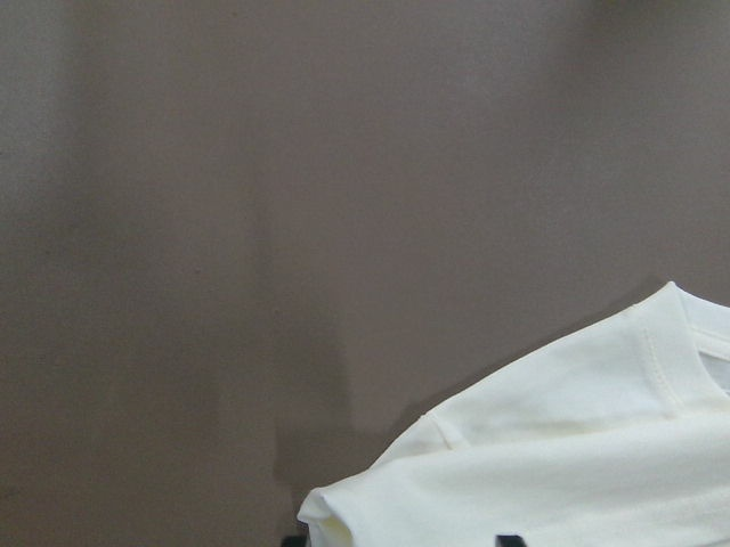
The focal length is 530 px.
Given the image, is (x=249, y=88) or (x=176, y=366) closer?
(x=176, y=366)

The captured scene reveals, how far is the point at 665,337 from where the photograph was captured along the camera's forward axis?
0.246 m

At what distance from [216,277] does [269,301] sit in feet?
0.087

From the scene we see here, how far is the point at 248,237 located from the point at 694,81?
0.810ft

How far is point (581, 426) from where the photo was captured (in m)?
0.235

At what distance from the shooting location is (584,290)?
9.87 inches

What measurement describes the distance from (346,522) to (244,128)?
183mm

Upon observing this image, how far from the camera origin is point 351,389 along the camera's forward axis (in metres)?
0.233

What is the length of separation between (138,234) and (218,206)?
3.8cm

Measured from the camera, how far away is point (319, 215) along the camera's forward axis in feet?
0.818

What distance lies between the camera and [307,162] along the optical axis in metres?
0.255

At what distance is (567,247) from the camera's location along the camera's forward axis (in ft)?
0.836

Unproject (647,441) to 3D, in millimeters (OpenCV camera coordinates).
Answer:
(124, 73, 233)

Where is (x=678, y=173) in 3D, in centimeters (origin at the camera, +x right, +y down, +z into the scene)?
(15.8, -5.2, 26.8)

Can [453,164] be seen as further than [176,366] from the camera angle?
Yes

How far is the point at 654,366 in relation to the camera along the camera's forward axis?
0.243 meters

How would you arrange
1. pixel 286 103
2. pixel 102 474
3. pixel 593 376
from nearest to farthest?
pixel 102 474 < pixel 593 376 < pixel 286 103

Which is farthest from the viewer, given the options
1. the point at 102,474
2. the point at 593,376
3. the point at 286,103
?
the point at 286,103

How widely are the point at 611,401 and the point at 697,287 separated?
0.073 m

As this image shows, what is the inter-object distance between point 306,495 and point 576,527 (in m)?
0.116

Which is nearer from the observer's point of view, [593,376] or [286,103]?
[593,376]

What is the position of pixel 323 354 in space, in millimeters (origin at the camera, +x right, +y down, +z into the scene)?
(-19, 35, 235)

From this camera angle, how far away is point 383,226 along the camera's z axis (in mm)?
251
